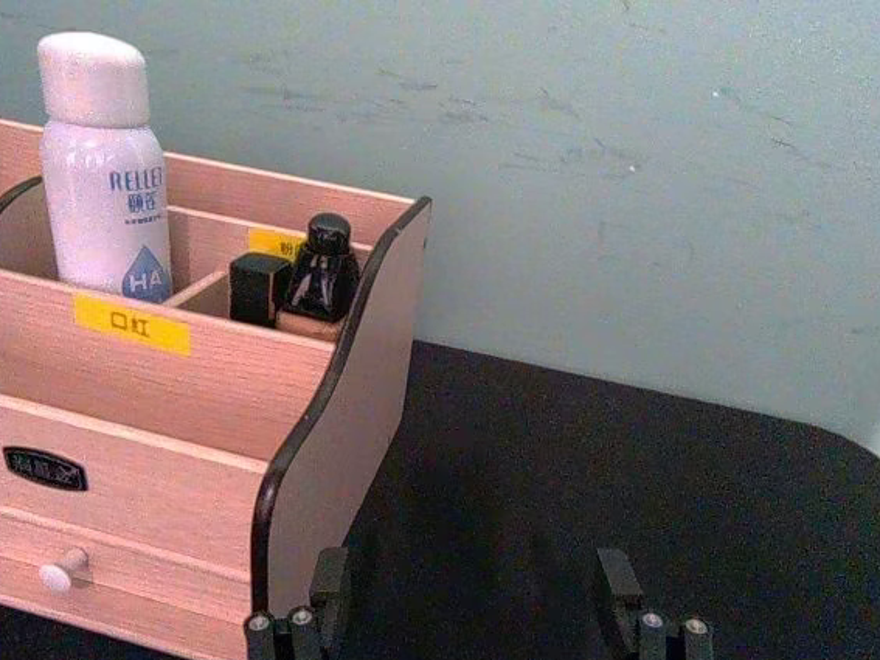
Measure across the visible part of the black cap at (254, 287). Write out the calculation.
True span ≈ 2.2 cm
Edge pixels: (229, 282), (285, 294)
Apparent span = sqrt((285 - 229)^2 + (294 - 282)^2) = 57 px
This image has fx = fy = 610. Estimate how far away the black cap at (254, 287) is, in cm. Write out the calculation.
Distance = focal length * true span / apparent span = 610 * 2.2 / 57 = 23.5 cm
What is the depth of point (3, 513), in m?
0.218
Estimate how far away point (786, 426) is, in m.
0.447
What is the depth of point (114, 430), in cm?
19.2
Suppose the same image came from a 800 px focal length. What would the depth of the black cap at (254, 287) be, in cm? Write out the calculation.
Distance = focal length * true span / apparent span = 800 * 2.2 / 57 = 30.9 cm
